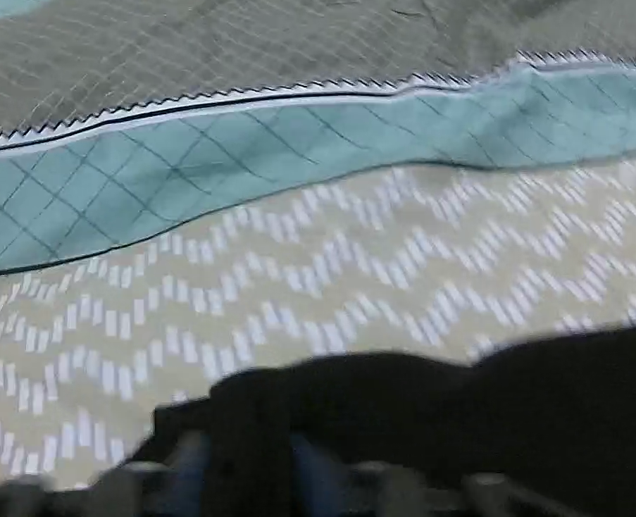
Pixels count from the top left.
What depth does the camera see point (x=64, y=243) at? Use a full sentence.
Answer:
The distance between the lens and point (x=64, y=243) is 9.9 inches.
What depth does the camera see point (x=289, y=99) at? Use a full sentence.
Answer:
The distance between the lens and point (x=289, y=99) is 11.5 inches.
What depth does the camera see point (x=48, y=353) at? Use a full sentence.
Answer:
The distance between the lens and point (x=48, y=353) is 7.7 inches.
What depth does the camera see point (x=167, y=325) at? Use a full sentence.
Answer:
The distance between the lens and point (x=167, y=325) is 8.0 inches.
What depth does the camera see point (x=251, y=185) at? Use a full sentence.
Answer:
The distance between the lens and point (x=251, y=185) is 10.6 inches.
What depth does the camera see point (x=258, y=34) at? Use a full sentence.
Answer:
The distance between the lens and point (x=258, y=34) is 12.6 inches.
